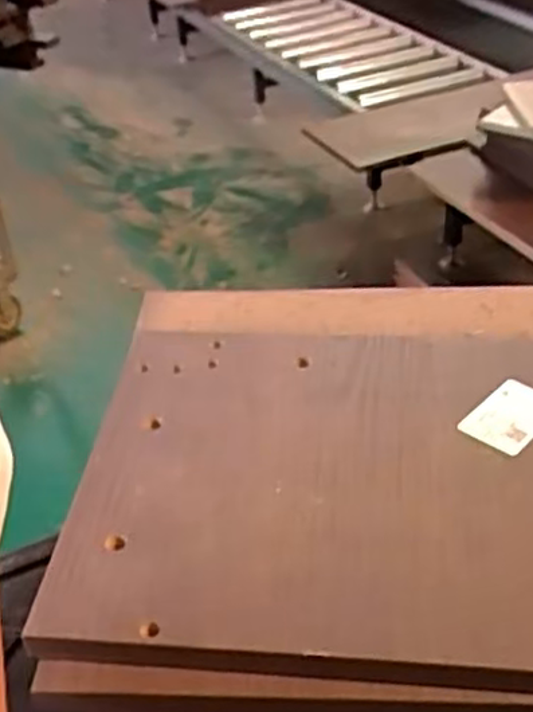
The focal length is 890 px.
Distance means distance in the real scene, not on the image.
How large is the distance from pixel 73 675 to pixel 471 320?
380 mm

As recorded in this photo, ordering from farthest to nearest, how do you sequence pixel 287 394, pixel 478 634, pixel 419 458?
pixel 287 394, pixel 419 458, pixel 478 634

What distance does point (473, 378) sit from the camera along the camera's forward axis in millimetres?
569

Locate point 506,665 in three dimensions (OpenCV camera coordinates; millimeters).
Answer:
(111, 143, 396)

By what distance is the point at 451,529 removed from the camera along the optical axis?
45.9 centimetres

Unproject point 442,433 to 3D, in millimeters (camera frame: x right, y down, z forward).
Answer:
(105, 47, 529)

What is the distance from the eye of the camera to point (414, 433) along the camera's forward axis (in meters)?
0.53

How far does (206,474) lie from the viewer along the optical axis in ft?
1.67

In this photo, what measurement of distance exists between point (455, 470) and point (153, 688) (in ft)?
0.68

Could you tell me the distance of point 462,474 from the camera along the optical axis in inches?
19.71

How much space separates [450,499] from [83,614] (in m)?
0.20

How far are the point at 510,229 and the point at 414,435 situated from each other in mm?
1977

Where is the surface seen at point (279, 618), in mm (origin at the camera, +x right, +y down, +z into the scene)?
(7, 128, 421)

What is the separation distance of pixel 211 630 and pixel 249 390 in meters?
0.19

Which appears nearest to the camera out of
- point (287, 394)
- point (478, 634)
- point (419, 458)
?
point (478, 634)

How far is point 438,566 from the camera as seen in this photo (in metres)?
0.43

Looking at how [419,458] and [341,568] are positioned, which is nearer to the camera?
[341,568]

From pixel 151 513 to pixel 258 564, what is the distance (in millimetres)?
76

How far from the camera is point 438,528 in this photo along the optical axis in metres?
0.46

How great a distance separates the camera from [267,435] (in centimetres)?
53.2

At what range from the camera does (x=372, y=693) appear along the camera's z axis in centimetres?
41.1

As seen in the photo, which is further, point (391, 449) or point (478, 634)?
point (391, 449)

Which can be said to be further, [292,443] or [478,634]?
[292,443]
